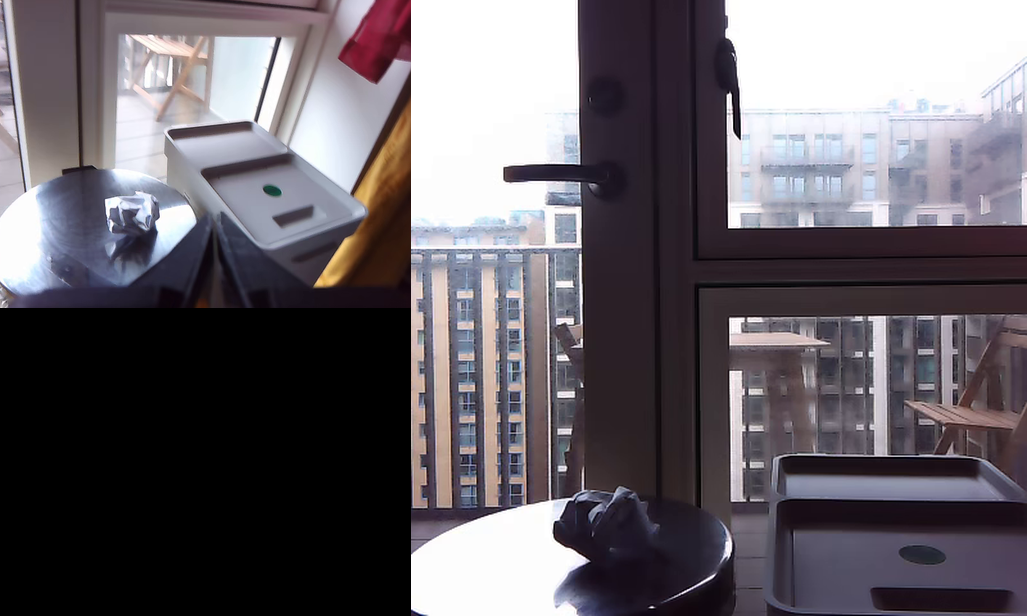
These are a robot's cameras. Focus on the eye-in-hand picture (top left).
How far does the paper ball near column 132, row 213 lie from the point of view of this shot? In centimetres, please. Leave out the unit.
44.6

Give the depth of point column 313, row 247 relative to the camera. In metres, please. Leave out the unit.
0.541

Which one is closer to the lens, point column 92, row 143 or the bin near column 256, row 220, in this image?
bin near column 256, row 220

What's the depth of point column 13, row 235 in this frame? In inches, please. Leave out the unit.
17.2

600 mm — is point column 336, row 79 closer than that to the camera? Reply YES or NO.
NO

